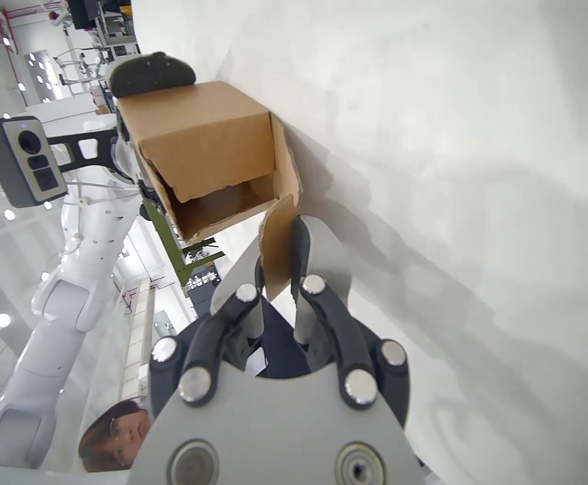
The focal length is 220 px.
What's the z-distance of the point at x=381, y=81 from the camera? A rough figure will do.
Answer:
approx. 6 centimetres
What's the z-distance of the point at x=284, y=147 from the camera? A rough figure will do.
Answer:
approx. 12 centimetres
What's the z-distance of the point at x=339, y=102 from the camera? A rough figure will do.
Answer:
approx. 8 centimetres
What's the z-distance of the point at x=99, y=36 from the camera? A rough figure will do.
Answer:
approx. 280 centimetres
What's the z-distance of the point at x=379, y=100 from the camera? A rough figure will do.
Answer:
approx. 7 centimetres
What's the z-distance of the point at x=473, y=250 from the camera? A rough figure will do.
Answer:
approx. 6 centimetres
How far does the camera sit from the point at x=255, y=222? A rough figure will do.
Answer:
approx. 25 centimetres
